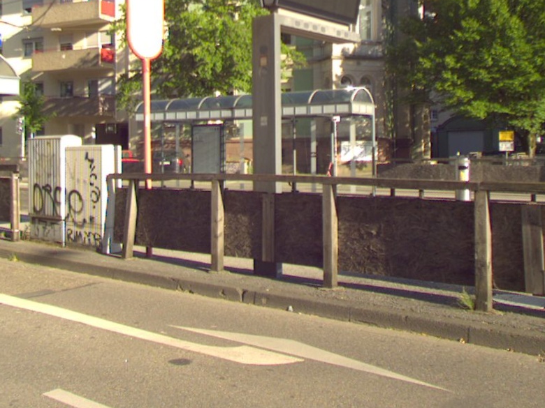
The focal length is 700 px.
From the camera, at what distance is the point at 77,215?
29.3 feet

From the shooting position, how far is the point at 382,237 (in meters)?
6.32

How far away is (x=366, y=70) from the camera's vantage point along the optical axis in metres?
34.7

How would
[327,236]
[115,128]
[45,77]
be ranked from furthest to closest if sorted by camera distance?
[115,128]
[45,77]
[327,236]

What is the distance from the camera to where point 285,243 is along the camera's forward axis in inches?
274

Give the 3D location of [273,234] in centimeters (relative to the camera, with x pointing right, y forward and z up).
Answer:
(0, 703, -29)

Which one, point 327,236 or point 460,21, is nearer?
point 327,236

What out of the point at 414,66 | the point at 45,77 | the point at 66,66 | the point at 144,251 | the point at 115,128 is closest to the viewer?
the point at 144,251

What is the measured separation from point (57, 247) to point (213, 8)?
24.2 metres

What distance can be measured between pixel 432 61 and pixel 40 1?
1000 inches

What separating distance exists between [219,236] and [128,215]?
146 cm

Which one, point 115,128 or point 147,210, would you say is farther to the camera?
point 115,128

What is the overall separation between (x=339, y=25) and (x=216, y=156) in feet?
48.9

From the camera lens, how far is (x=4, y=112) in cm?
4402

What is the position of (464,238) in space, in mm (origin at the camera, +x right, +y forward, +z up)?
(1552, 5852, -260)

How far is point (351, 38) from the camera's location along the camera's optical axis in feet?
26.6

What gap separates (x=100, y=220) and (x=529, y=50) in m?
25.2

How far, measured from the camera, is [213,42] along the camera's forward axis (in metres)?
32.1

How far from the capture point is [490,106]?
103ft

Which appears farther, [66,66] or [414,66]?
[66,66]

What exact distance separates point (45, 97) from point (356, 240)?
39.7 meters

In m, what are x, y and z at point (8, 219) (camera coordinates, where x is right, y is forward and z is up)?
(-3.74, 9.69, -0.22)

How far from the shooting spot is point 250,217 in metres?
7.21
